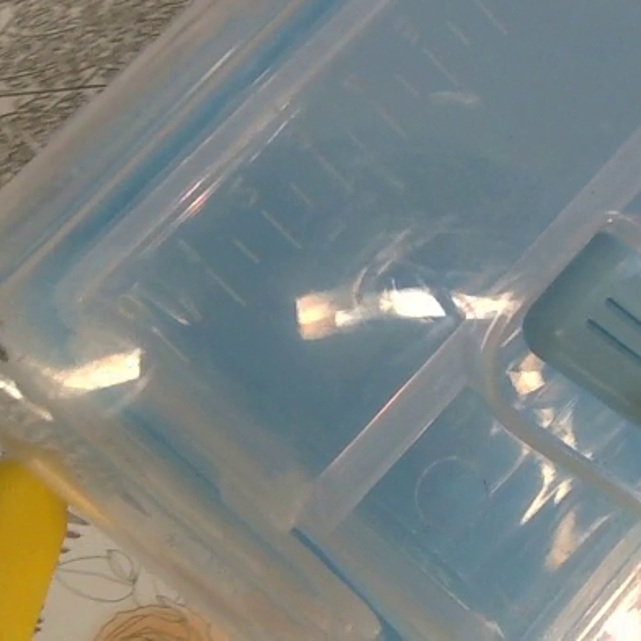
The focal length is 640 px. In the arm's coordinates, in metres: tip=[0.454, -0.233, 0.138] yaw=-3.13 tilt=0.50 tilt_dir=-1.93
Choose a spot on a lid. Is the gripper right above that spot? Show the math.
Lid: pixel (372, 309)
Going straight down, the gripper lands at: (303, 363)
Error right in the picture ≈ 0.022 m
Error up in the picture ≈ 0.016 m
Picture right, in the arm's axes = (cos(yaw), sin(yaw)) = (cos(-3.13), sin(-3.13)) = (-1.000, -0.012)
Picture up, in the arm's axes = (-sin(yaw), cos(yaw)) = (0.012, -1.000)
Move = error right · picture right + error up · picture up = 0.022 · (-1.000, -0.012) + 0.016 · (0.012, -1.000) = (-0.022, -0.016) m
Goal = tip + move = (0.454, -0.233) + (-0.022, -0.016) = (0.432, -0.249) m
Length of the move = √((-0.022)² + (-0.016)²) = 0.027 m
Lined up (within 0.02 m)? 0.027 ≥ 0.02, so no
